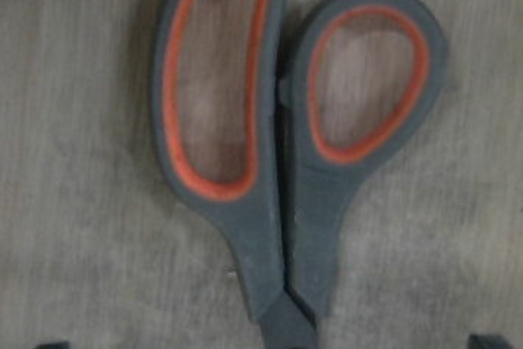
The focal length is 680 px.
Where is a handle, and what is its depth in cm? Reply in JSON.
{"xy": [243, 207], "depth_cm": 18.5}
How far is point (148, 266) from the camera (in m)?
0.20
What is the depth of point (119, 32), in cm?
18.8
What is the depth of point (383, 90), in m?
0.19
